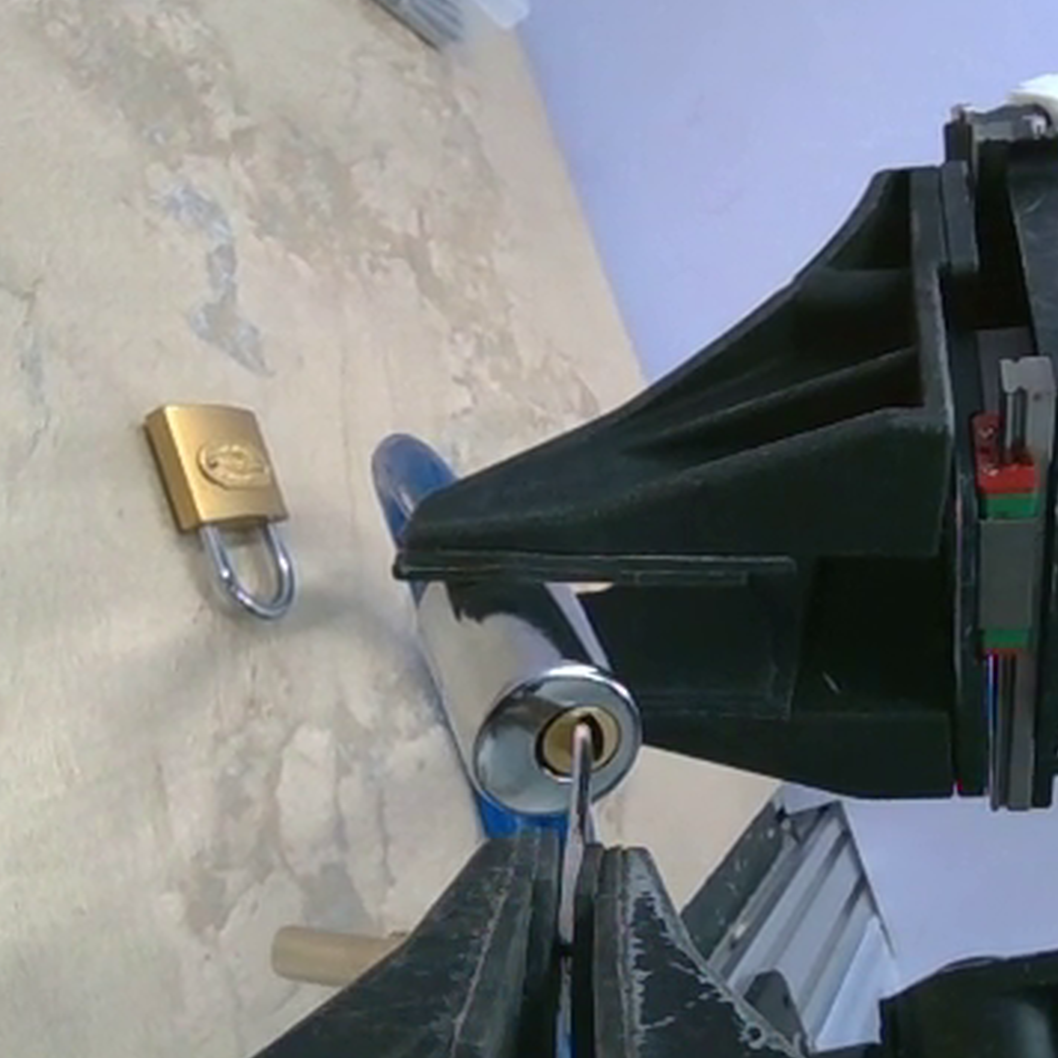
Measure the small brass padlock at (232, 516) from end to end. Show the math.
Physical span ≈ 5.9 cm
Edge pixels: (194, 404), (268, 618)
Span in the image = √((268 - 194)² + (618 - 404)²) = 226 px
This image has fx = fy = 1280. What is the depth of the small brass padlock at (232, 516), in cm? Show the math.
Distance = focal length × physical span / span in the image = 1280 × 5.9 / 226 = 33.4 cm
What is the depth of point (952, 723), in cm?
19.8
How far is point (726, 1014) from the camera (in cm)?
9.1
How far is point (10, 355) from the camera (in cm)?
29.1
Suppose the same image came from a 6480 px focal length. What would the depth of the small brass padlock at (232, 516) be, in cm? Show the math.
Distance = focal length × physical span / span in the image = 6480 × 5.9 / 226 = 169.2 cm
